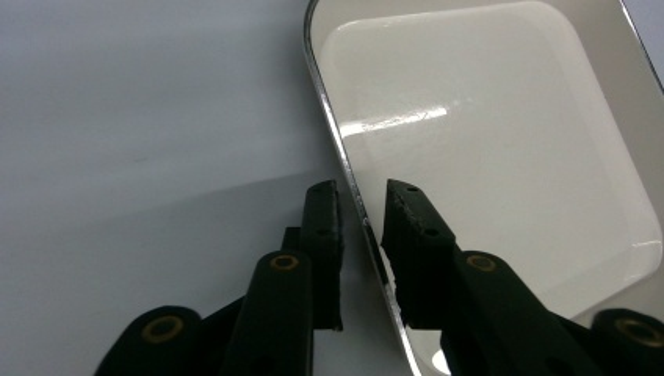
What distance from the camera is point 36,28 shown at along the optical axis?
109mm

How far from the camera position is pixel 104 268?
0.334 ft

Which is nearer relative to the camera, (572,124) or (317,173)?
(317,173)

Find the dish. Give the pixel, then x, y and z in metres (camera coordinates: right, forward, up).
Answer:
[486, 141], at (0.071, 0.156, 0.021)

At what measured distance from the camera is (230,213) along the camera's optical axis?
11.5 centimetres

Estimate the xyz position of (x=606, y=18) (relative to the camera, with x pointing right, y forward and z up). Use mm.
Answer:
(145, 179, 90)

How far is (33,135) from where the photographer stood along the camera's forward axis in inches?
4.07

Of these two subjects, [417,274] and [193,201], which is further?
[193,201]

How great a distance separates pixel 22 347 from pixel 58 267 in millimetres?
22

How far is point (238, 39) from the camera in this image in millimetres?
127

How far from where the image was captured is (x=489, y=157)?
6.11 inches

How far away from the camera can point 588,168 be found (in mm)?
171

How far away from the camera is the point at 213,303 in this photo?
0.355ft

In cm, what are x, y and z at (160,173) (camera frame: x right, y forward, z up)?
(-5.6, 11.1, 0.5)

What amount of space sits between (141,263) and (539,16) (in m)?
0.217

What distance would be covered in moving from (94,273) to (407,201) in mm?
94

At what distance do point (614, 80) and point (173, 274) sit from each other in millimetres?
229

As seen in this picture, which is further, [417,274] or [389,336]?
[389,336]
